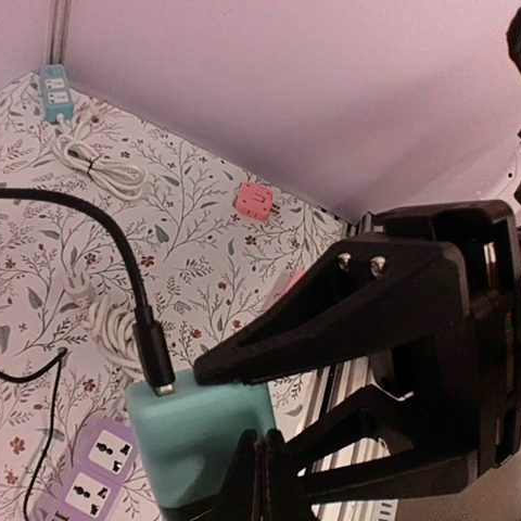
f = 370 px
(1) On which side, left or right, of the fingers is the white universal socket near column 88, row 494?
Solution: left
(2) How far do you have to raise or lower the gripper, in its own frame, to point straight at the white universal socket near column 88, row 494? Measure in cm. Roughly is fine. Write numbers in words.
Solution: down twenty-two centimetres
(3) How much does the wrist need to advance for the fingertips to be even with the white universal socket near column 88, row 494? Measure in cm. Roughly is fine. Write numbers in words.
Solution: nine centimetres
